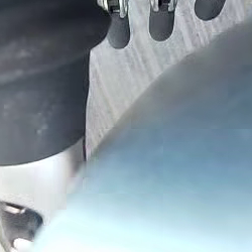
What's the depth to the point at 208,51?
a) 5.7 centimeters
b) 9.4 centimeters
b
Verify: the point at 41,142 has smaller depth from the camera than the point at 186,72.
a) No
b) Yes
b
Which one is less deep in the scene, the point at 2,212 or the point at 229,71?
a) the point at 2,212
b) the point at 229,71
a
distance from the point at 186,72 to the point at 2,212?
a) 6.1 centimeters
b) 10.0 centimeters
a
